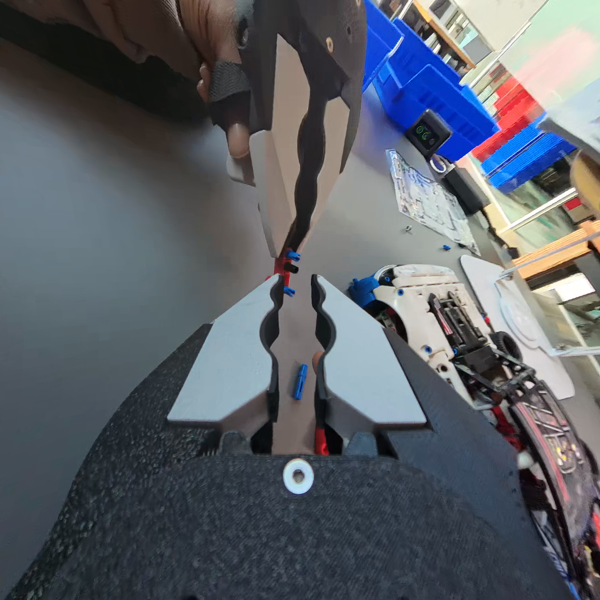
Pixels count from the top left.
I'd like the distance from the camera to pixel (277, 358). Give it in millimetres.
174mm.

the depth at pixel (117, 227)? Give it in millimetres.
About 160mm from the camera.

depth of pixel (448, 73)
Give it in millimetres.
650mm.

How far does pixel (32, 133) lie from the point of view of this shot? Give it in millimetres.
Estimated at 159mm.

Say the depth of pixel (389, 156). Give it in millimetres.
Looks like 446mm.

